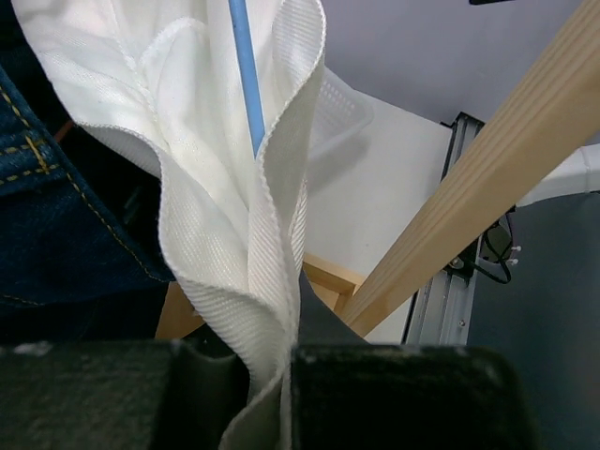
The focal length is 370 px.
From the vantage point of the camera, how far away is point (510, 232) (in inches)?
26.30

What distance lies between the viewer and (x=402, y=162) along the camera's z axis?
0.728 meters

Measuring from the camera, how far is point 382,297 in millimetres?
254

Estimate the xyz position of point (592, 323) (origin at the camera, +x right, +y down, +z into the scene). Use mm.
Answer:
(493, 159, 610)

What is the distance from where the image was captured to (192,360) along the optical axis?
0.039 meters

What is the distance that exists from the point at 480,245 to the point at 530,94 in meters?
0.572

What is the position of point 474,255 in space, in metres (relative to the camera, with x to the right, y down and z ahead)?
(0.300, 0.045, 0.624)

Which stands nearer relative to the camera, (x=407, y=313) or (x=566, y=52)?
(x=566, y=52)

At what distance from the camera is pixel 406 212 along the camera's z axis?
0.662 m

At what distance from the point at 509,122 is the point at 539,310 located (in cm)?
59.1

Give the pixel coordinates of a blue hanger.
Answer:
(246, 66)

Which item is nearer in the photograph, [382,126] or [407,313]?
[407,313]

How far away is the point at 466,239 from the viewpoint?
0.568 feet

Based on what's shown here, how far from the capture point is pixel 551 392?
21.08 inches

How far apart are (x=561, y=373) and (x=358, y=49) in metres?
0.709

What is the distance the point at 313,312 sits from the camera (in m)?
0.093

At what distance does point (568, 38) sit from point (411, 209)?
0.562 m

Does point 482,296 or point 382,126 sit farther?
point 382,126
